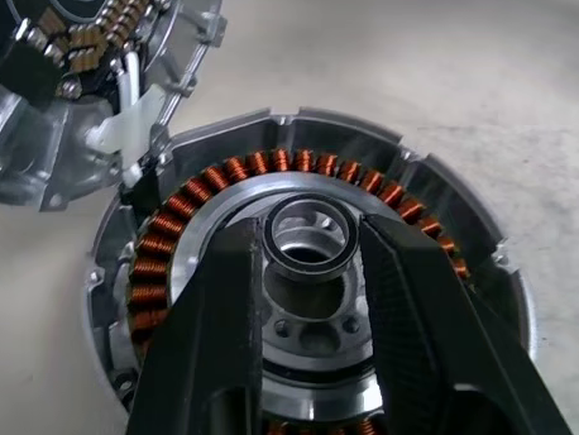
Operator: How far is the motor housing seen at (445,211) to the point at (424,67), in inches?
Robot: 3.1 inches
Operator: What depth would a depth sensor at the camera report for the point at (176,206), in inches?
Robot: 4.5 inches
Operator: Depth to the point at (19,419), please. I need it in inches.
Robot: 4.0 inches
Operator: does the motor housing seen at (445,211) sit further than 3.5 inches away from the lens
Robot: yes
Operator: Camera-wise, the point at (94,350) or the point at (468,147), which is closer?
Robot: the point at (94,350)
